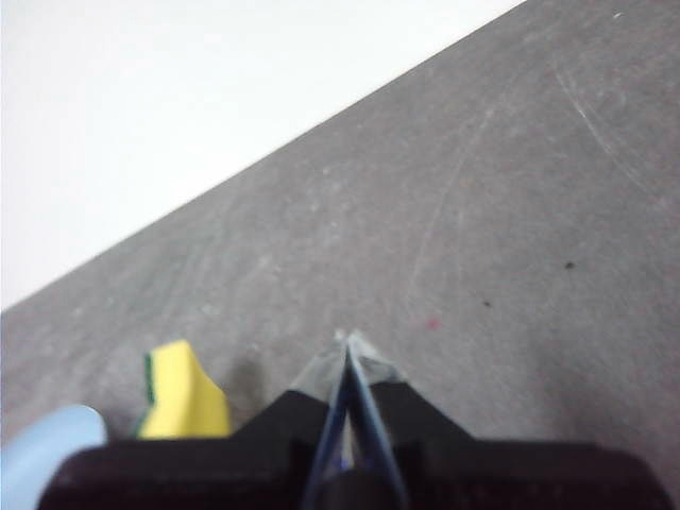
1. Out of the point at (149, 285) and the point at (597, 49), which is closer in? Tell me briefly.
The point at (597, 49) is closer to the camera.
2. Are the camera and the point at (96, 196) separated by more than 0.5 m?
yes
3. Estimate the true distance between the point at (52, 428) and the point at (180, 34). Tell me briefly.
I get 0.527 m.
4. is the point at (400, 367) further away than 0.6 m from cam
no
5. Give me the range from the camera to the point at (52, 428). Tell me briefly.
Somewhere near 0.430 m.
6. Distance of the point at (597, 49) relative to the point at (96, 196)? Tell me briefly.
Approximately 0.751 m.
